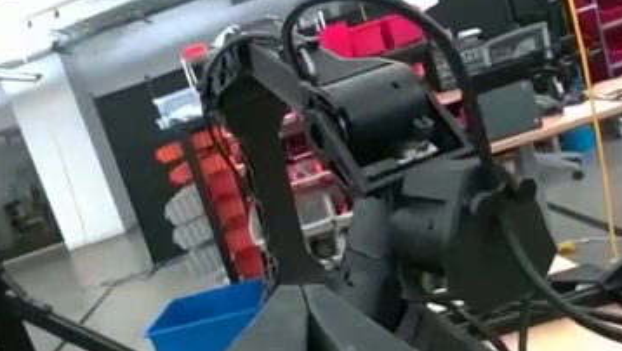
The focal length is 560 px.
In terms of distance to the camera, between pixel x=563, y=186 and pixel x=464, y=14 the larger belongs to pixel x=464, y=14.
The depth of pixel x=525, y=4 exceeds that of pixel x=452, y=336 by 4.6 meters.
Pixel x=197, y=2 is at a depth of 5.3 meters.
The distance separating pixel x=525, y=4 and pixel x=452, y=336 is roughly 5.1 meters.
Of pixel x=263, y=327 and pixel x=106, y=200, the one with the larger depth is pixel x=106, y=200.
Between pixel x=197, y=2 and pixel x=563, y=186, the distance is 3.5 meters.
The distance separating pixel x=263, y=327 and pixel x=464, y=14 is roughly 5.1 meters.
